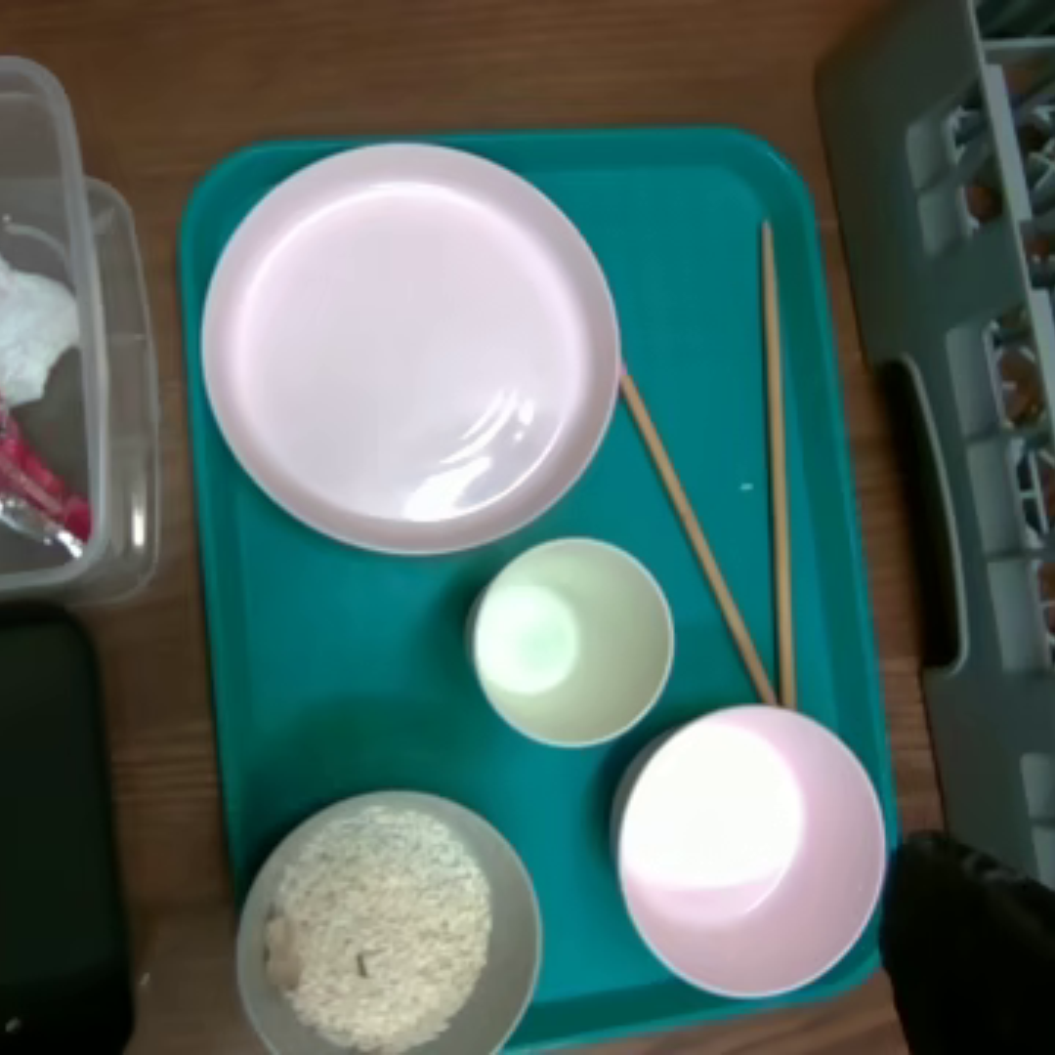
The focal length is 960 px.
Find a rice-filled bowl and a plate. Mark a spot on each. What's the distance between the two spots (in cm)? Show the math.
Rice-filled bowl: pixel (391, 927), depth ≈ 40.5 cm
Plate: pixel (411, 338), depth ≈ 43.4 cm
Gap across the image ≈ 25.6 cm
Depth gap = 43.4 − 40.5 = 2.9 cm
Total distance = √(gap across the image² + depth gap²) = √(25.6² + 2.9²) = 25.8 cm
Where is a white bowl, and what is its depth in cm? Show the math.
Pixel: (748, 810)
Edge pixels: (721, 713), (782, 991)
Apparent span = √((782 − 721)² + (991 − 713)²) = 285 px
Real span ≈ 11.8 cm
Distance from the camera = focal length × real span ÷ apparent span = 960 × 11.8 ÷ 285 = 39.7 cm
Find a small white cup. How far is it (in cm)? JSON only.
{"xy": [572, 625], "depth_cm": 43.0}
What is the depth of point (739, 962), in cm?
41.0
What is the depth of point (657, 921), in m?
0.42
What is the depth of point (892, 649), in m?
0.47
